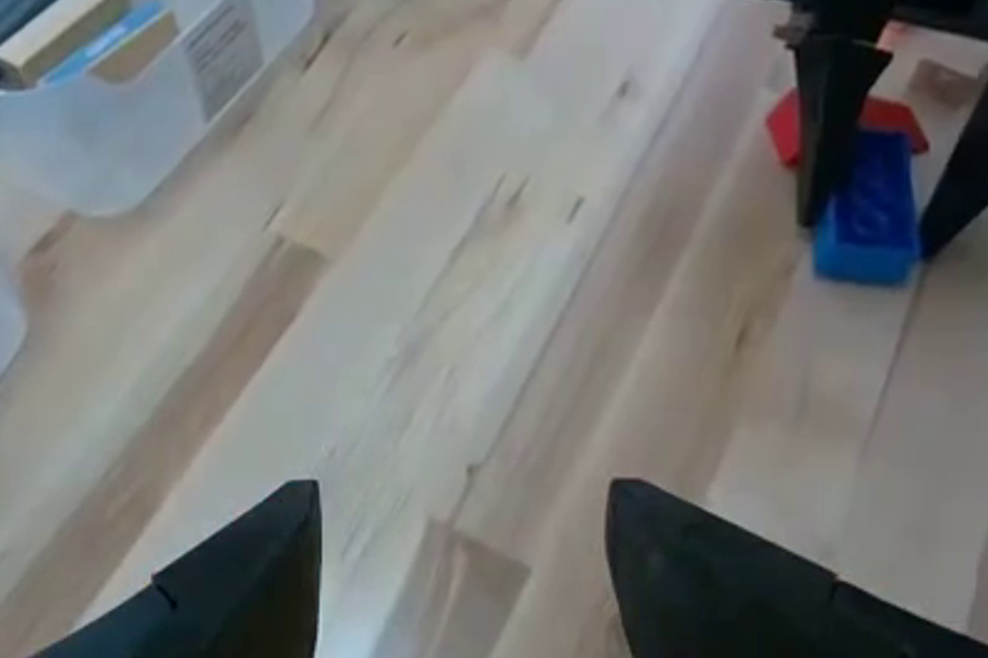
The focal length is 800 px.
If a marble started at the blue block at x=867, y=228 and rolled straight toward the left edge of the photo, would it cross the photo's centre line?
yes
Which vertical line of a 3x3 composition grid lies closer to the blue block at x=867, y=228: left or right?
right
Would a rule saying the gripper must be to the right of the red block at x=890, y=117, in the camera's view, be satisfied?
no
